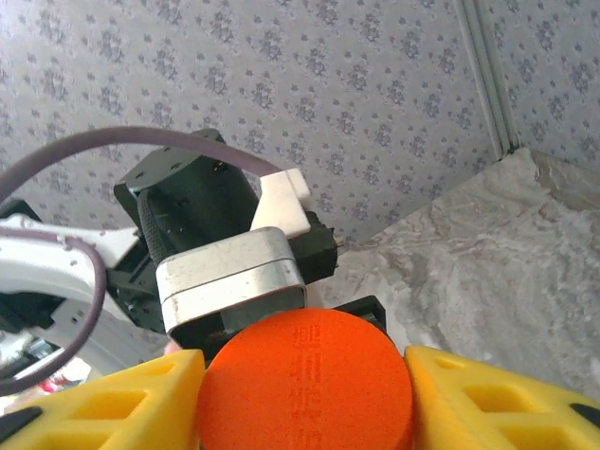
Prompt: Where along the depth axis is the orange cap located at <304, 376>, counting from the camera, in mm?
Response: From the lens, the orange cap located at <304, 376> is about 83 mm away.

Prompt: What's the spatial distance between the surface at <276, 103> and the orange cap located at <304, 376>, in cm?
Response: From the surface at <276, 103> to the orange cap located at <304, 376> it is 67.2 cm.

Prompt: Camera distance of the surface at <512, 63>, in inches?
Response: The surface at <512, 63> is at a depth of 26.9 in.

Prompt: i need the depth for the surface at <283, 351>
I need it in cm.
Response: Seen from the camera, the surface at <283, 351> lies at a depth of 9.0 cm.

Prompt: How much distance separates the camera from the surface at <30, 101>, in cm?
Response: The depth of the surface at <30, 101> is 62.0 cm.

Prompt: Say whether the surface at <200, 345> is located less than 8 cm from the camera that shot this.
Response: no

